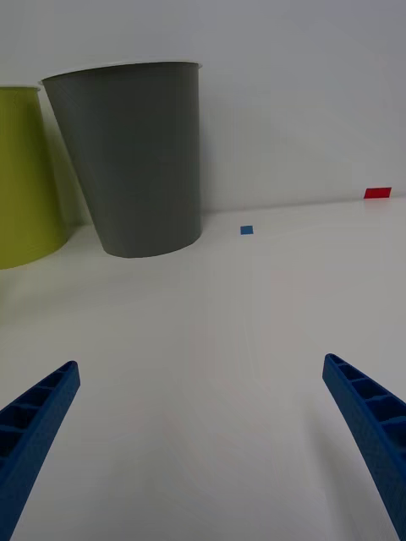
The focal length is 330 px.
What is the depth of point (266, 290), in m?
0.349
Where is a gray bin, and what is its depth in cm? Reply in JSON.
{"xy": [139, 161], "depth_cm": 39.8}
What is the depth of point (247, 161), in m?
0.571
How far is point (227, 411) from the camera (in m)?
0.218
